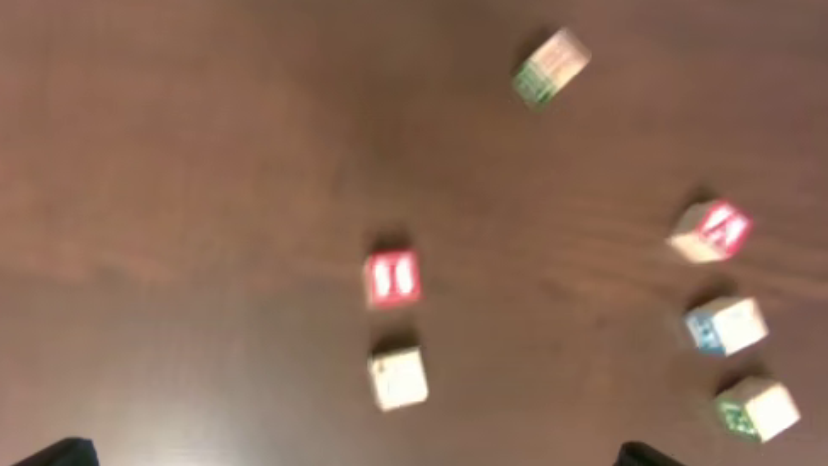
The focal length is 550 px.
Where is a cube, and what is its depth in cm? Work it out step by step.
Position in the image: (755, 405)
Endpoints: (728, 427), (787, 390)
Apparent span = √((787 − 728)² + (427 − 390)²) = 70 px
Physical span ≈ 4.5 cm
Distance from the camera = focal length × physical span ÷ apparent span = 550 × 4.5 ÷ 70 = 35.4 cm
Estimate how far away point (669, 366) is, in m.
0.399
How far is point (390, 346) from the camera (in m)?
0.381
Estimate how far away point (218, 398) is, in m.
0.368
